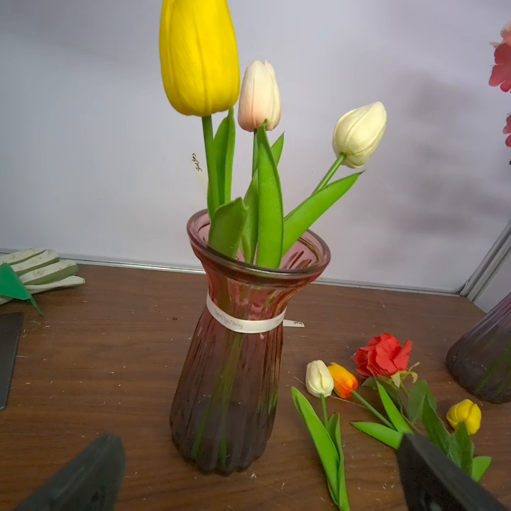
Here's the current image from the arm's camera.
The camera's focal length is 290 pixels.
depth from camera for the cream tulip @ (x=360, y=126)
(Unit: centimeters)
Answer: Roughly 20.7 cm.
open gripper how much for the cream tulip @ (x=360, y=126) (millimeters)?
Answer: Roughly 33 mm.
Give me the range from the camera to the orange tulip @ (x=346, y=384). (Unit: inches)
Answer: Roughly 14.8 in.
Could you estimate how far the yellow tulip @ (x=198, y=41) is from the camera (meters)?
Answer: Roughly 0.117 m.
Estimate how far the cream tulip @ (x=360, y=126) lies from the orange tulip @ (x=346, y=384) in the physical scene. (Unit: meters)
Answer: Roughly 0.291 m.
